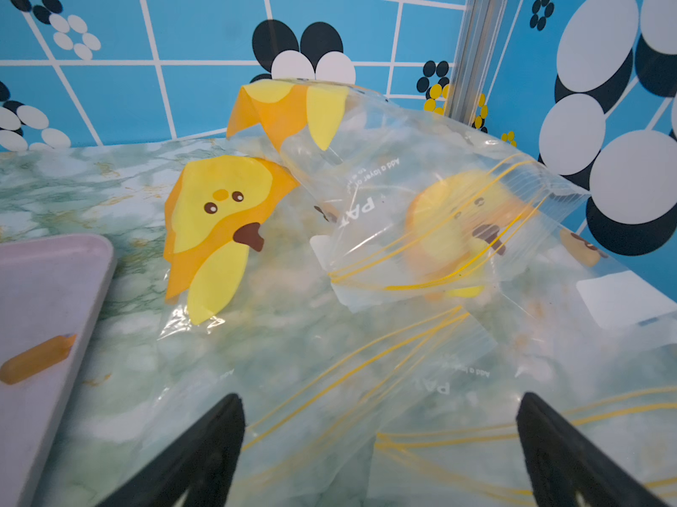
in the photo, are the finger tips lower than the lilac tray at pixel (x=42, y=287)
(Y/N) Y.
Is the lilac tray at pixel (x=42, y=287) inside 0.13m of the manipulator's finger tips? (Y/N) N.
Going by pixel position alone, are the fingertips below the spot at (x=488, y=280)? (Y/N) Y.
